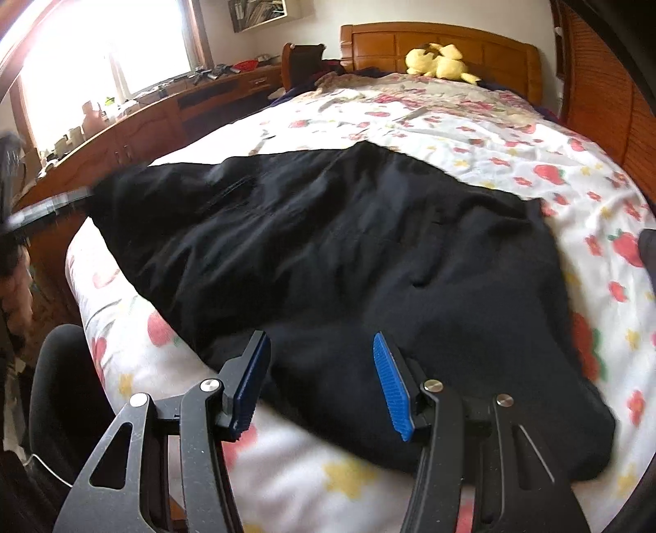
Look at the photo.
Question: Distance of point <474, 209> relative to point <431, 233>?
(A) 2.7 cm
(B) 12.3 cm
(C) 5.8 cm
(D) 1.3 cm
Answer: (C) 5.8 cm

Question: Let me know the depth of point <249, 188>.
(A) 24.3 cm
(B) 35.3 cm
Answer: (A) 24.3 cm

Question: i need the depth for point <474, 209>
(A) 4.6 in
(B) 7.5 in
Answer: (B) 7.5 in

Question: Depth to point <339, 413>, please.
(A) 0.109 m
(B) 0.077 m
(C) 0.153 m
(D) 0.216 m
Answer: (A) 0.109 m

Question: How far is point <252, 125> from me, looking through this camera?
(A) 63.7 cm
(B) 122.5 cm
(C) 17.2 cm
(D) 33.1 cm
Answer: (A) 63.7 cm

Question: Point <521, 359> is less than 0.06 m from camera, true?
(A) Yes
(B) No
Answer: (B) No

